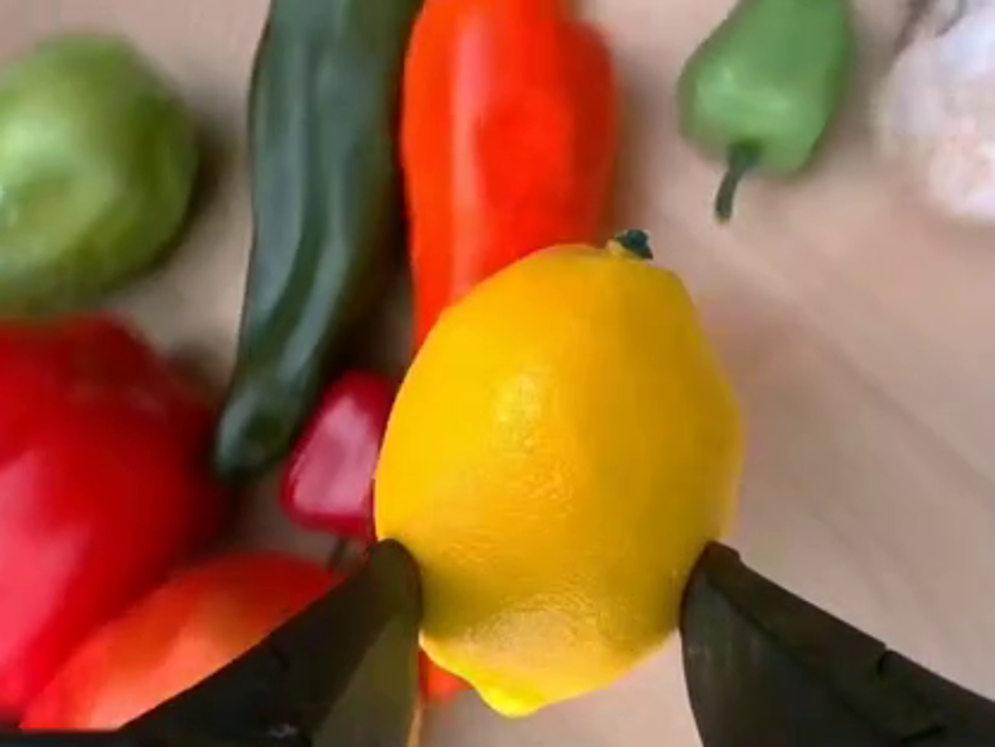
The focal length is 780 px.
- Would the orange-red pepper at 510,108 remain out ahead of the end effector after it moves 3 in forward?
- No.
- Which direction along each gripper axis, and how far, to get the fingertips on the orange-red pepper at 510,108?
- Left 0.2 in, then up 2.5 in, then forward 2.0 in.
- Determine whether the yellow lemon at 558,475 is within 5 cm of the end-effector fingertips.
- Yes.
